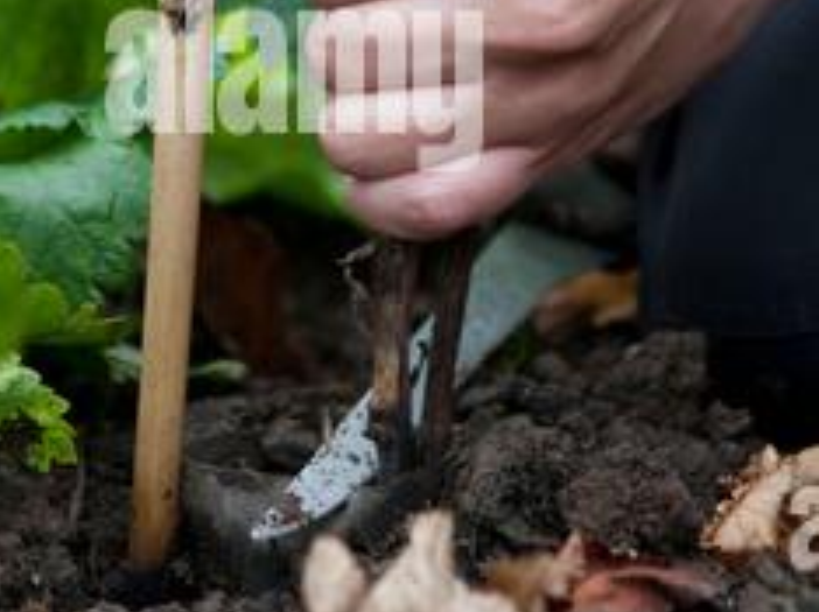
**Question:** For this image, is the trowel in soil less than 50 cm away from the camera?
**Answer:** nope

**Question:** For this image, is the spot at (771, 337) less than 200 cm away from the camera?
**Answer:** yep

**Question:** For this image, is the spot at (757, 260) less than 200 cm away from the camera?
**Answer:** yep

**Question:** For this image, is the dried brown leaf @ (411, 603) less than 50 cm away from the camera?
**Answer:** nope

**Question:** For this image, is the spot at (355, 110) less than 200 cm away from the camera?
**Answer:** yep

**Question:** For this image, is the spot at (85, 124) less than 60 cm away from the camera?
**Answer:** nope

